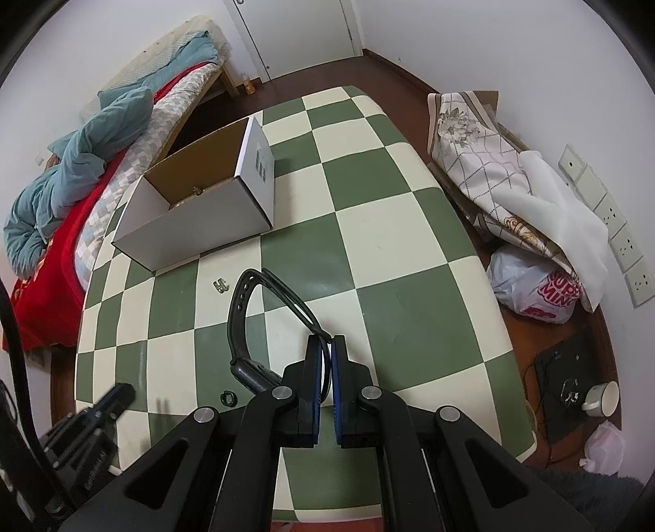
> Give the pixel coordinates of a brown floor.
(386, 87)
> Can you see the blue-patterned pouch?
nope
> Point to the checkered table, then give the depth in centimeters.
(408, 245), 19.7 centimetres
